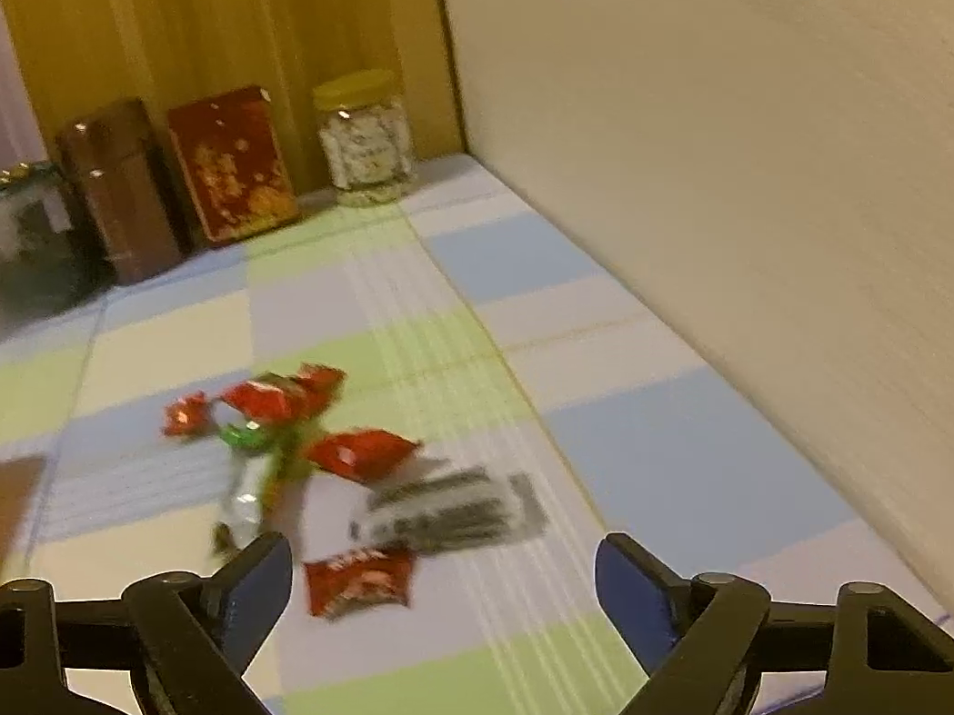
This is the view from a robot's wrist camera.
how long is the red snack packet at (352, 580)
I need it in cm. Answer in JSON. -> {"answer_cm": 5.2}
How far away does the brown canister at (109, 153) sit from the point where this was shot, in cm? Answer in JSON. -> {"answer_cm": 63.1}
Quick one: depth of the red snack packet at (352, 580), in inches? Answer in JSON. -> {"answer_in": 12.6}
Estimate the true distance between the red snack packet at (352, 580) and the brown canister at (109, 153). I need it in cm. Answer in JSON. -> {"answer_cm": 55.4}
